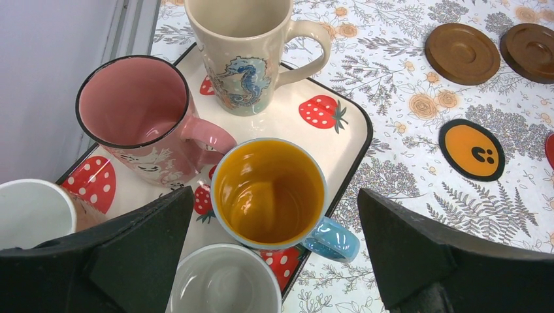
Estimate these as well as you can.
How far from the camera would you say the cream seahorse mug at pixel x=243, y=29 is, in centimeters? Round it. 31
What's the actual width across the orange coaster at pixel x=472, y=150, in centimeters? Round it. 9
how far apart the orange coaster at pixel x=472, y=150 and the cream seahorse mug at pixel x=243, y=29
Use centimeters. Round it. 33
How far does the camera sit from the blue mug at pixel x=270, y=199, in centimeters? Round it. 31
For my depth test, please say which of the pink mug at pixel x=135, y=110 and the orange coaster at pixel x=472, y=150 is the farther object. orange coaster
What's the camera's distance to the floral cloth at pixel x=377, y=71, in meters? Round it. 0.40
